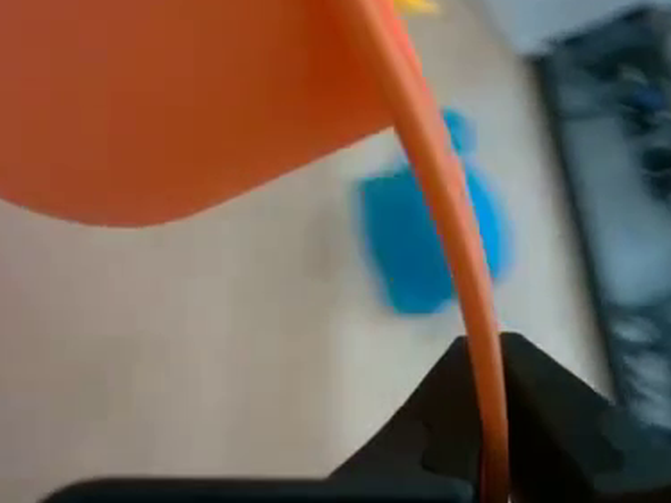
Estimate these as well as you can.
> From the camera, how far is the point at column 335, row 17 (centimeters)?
6.2 cm
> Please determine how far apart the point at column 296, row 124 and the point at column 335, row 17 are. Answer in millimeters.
16 mm
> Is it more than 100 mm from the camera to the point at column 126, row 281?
Yes
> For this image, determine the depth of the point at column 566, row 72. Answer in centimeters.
357.7 cm
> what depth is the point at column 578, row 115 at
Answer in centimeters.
346.6 cm
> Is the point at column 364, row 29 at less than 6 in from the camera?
Yes
